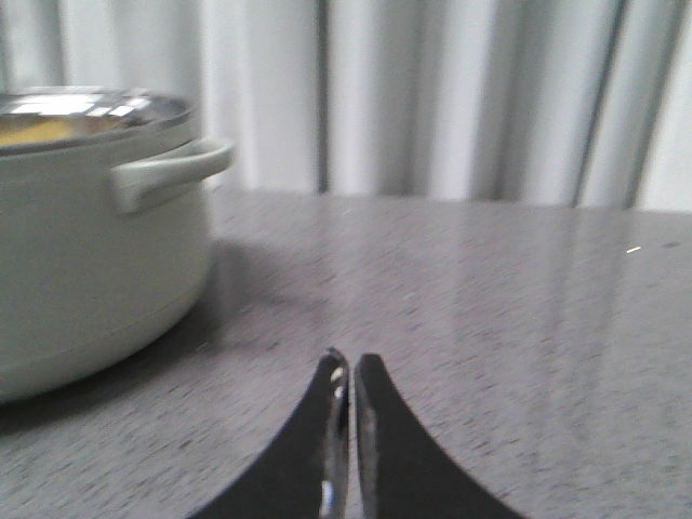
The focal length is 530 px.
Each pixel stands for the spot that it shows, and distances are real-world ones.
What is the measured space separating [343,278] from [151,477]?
0.22m

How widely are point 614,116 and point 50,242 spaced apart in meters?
0.57

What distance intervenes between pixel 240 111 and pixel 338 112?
114 mm

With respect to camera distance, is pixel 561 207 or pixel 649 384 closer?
pixel 649 384

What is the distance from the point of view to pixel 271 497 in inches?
2.58

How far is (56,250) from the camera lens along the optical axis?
24.6cm

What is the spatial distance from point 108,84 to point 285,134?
8.82 inches

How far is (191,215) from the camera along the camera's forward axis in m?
0.31

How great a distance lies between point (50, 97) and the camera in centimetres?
40.8

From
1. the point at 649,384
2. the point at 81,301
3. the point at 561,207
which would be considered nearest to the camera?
the point at 81,301

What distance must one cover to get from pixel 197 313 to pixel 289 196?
28.8cm

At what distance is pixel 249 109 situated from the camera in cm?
60.9

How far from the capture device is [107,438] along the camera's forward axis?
25.7 cm

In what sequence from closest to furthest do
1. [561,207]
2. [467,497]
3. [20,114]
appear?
1. [467,497]
2. [20,114]
3. [561,207]

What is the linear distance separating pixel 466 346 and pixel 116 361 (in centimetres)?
20.4

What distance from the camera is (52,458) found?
245mm

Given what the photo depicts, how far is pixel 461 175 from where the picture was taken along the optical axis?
619 mm

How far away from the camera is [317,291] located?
405 mm

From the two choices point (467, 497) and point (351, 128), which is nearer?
point (467, 497)

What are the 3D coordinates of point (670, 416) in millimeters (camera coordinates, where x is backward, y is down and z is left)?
(-272, 86, -163)

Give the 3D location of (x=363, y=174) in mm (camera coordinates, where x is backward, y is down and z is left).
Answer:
(-633, -88, -16)

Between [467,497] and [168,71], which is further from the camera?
[168,71]

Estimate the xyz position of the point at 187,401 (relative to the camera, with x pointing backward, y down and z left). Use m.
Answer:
(-0.282, 0.081, 0.086)
